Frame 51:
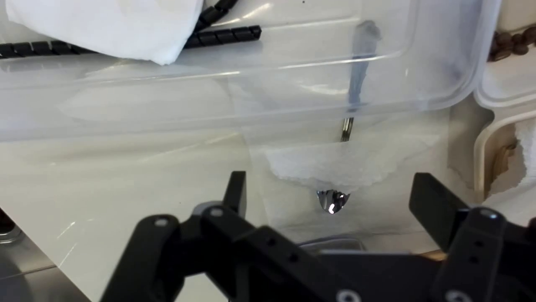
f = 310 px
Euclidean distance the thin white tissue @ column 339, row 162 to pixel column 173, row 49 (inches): 7
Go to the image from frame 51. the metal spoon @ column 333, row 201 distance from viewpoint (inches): 12
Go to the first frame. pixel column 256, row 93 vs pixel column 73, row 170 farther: pixel column 73, row 170
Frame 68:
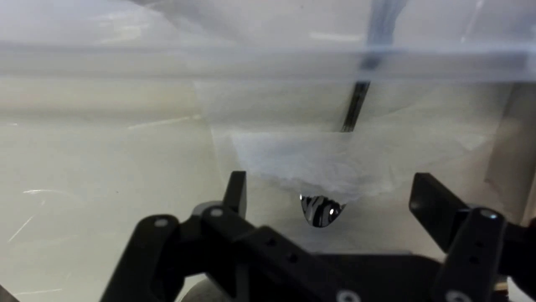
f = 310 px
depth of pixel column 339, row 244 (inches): 10
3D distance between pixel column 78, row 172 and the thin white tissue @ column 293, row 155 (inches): 6
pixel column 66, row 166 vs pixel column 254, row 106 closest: pixel column 254, row 106
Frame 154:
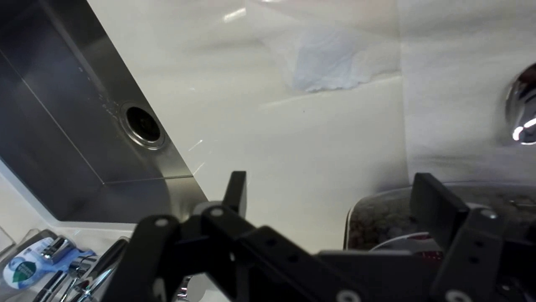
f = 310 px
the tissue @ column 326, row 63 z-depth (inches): 10
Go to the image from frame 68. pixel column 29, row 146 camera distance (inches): 8
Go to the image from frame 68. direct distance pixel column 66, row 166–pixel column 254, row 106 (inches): 6
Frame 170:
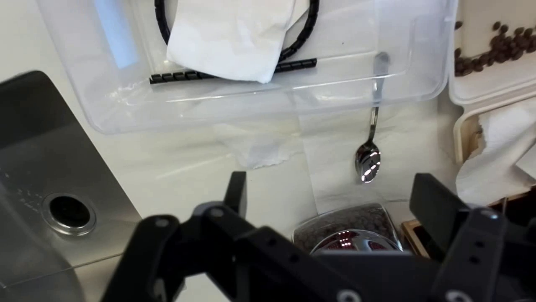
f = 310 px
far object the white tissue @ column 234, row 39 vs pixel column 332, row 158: pixel column 332, row 158
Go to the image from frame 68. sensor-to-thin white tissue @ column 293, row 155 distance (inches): 8
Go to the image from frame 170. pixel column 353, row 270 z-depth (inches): 3
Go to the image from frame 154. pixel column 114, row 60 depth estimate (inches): 24
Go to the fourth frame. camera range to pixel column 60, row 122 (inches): 16
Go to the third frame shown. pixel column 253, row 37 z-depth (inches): 10
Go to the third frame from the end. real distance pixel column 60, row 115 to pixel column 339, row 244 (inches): 9
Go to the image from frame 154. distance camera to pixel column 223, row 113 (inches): 13
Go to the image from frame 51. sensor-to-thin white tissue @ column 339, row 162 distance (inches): 11
